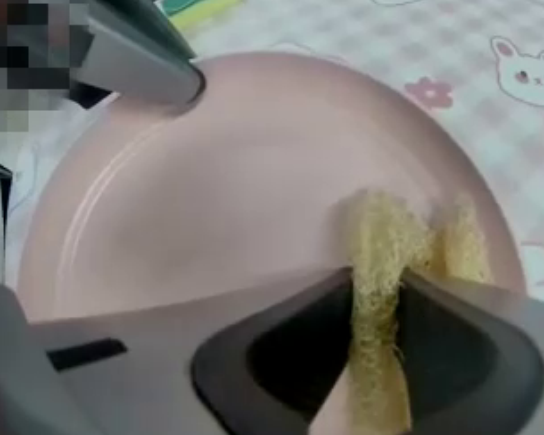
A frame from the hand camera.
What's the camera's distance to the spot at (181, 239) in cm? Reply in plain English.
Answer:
The depth of the spot at (181, 239) is 16.7 centimeters.
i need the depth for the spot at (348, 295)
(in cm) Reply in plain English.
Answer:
From where the picture was taken, the spot at (348, 295) is about 10.0 centimeters away.
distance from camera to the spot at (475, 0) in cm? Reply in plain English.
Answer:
The depth of the spot at (475, 0) is 16.1 centimeters.
